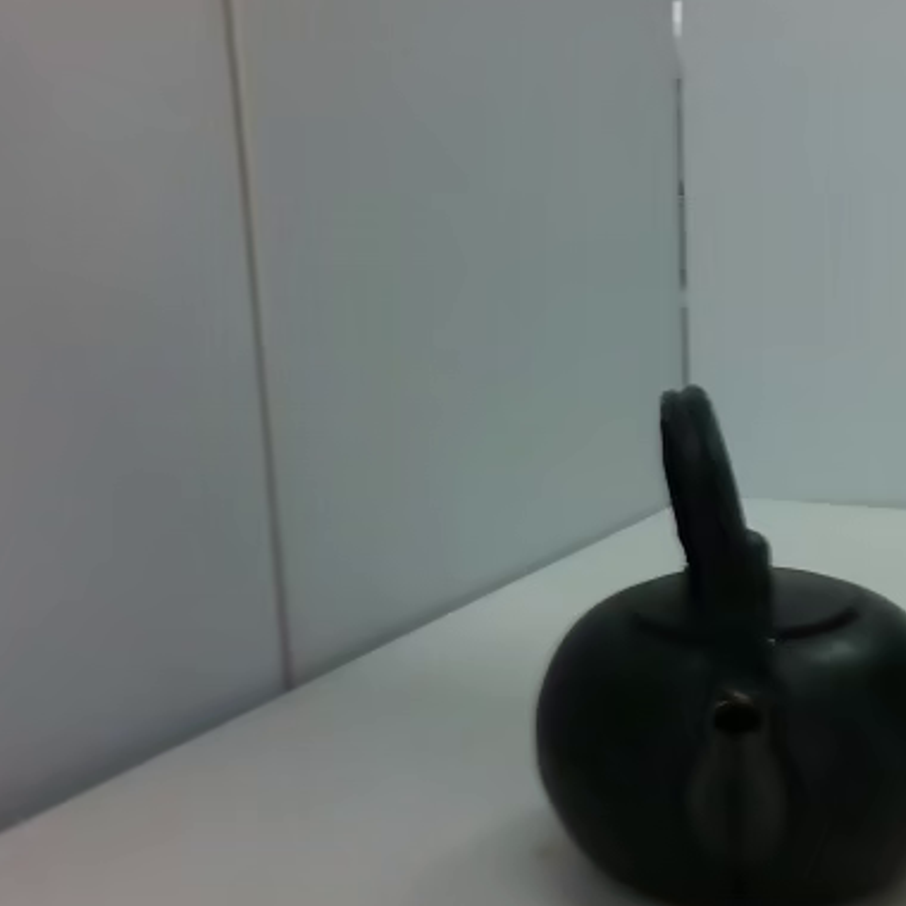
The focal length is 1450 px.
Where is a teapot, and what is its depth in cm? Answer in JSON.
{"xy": [749, 742], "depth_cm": 41.0}
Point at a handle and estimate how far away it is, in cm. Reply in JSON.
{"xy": [704, 487], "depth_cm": 42.0}
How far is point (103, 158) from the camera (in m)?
0.558
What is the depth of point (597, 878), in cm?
46.6
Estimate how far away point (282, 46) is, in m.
0.630
